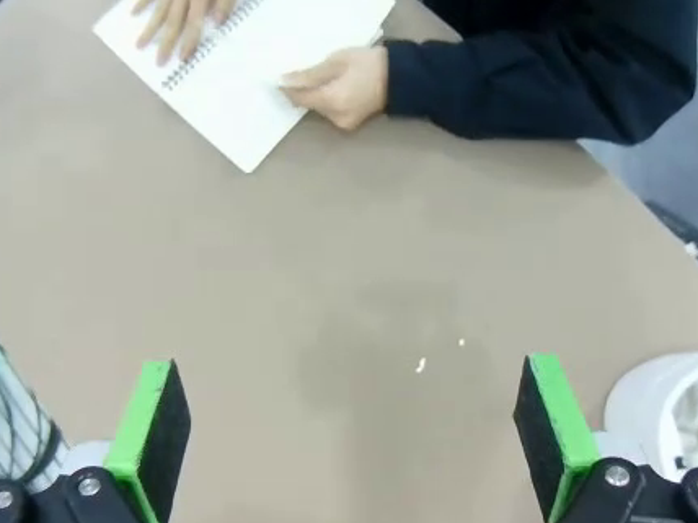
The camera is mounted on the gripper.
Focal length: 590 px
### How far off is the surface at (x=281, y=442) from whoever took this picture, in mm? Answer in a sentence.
It's roughly 546 mm from the lens.

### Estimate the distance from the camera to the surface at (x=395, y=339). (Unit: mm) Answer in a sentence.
I'd estimate 551 mm.

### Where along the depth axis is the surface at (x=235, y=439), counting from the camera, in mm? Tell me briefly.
About 550 mm from the camera.

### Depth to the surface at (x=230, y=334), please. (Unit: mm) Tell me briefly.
565 mm or so.

